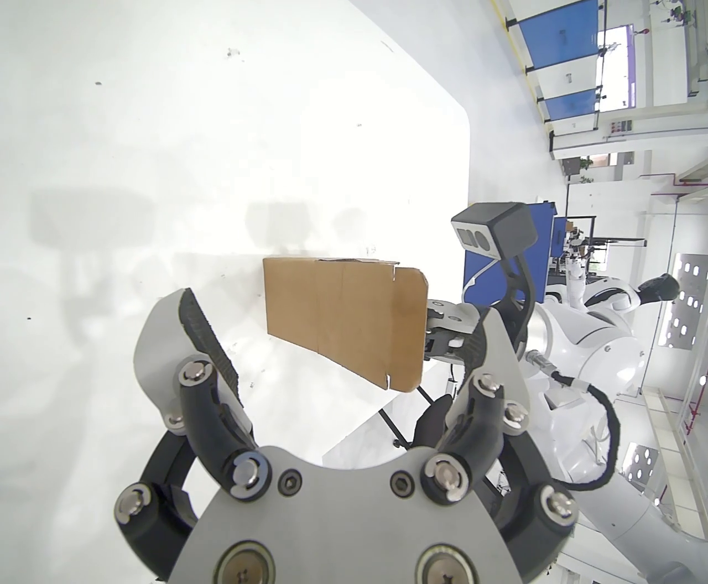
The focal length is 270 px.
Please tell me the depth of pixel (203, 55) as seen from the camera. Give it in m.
0.199 metres
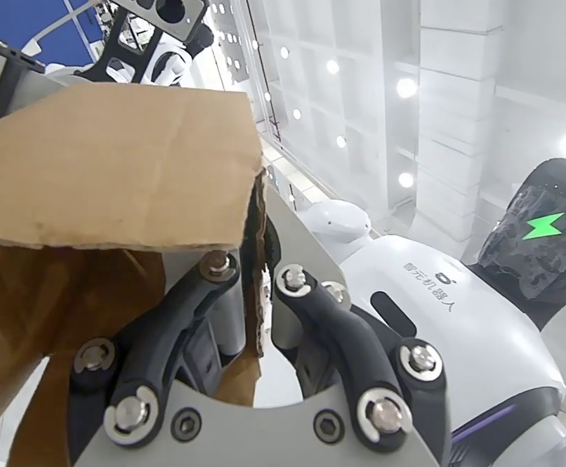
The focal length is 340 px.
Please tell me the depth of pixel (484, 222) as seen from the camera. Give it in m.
5.232 metres
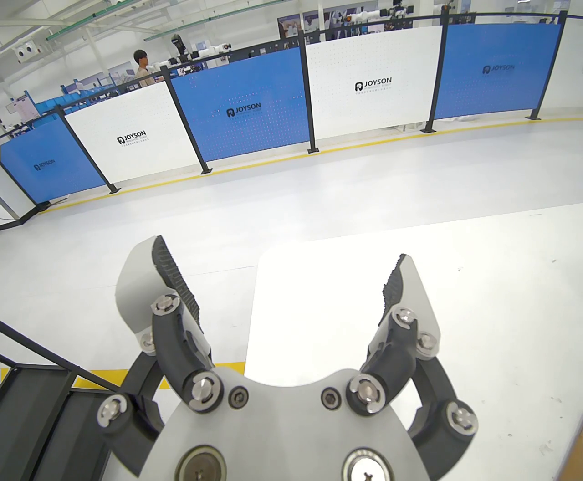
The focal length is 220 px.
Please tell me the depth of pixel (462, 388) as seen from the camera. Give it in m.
0.255 metres
